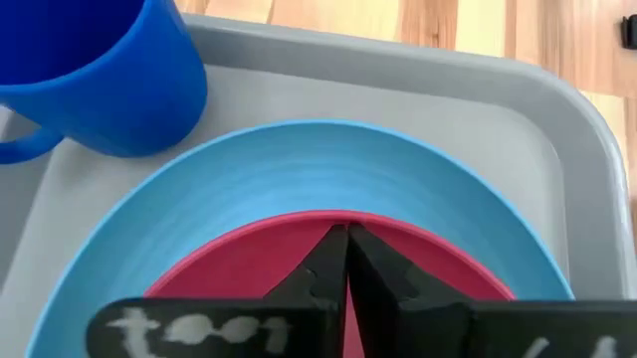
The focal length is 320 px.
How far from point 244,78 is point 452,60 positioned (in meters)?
0.13

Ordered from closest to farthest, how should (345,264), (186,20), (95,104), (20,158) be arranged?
1. (345,264)
2. (95,104)
3. (20,158)
4. (186,20)

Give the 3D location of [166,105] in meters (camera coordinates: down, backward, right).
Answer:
(-0.037, -0.154, -0.074)

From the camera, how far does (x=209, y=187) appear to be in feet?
0.56

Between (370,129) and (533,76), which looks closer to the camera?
(370,129)

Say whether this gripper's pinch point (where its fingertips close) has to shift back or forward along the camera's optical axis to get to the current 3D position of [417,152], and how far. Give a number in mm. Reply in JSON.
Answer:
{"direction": "forward", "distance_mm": 61}

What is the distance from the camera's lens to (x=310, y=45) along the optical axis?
0.657 ft

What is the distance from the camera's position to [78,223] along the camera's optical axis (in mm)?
185

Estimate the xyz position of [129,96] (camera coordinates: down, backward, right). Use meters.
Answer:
(-0.035, -0.131, -0.078)

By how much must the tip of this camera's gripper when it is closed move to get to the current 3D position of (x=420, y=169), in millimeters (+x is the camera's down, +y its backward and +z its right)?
(-26, -66, 44)

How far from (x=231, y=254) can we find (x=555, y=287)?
15.3 cm

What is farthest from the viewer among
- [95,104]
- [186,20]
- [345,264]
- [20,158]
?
[186,20]

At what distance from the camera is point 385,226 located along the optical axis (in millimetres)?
114

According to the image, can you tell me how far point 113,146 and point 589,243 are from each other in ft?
0.86

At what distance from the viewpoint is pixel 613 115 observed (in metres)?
0.22

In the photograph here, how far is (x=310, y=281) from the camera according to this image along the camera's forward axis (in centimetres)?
6.6

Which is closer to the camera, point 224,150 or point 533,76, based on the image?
point 224,150

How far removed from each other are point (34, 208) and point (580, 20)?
39.4 centimetres

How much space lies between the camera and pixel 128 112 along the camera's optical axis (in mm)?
137

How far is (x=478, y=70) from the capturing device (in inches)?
8.08

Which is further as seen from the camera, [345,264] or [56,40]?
[56,40]

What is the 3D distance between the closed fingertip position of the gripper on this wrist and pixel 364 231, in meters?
0.01

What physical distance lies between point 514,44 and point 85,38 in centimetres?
27.8

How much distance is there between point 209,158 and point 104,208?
0.08m

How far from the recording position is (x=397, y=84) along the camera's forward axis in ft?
0.70

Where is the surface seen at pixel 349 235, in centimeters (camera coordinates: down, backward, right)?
(1.6, -9.5, 0.9)

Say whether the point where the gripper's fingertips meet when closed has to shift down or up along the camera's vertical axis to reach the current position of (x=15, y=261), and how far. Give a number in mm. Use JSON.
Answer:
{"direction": "down", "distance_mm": 25}
